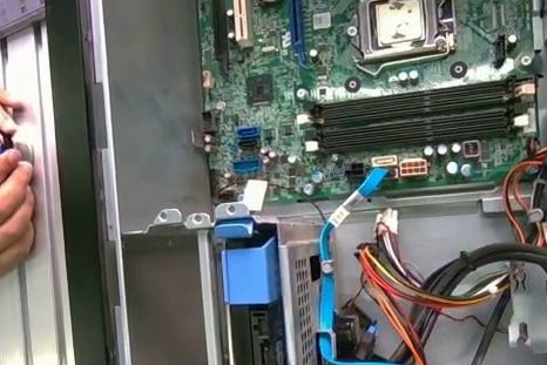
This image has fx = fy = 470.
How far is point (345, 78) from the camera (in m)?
0.35
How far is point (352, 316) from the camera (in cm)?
34.4
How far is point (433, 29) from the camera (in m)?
0.33
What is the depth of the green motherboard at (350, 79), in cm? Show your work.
Actual size ≈ 24.4 cm
Edge pixels: (203, 79), (534, 79)
Size in pixels = 534 - 203 = 331 px
Depth = focal length * actual size / size in pixels = 470 * 24.4 / 331 = 34.6 cm
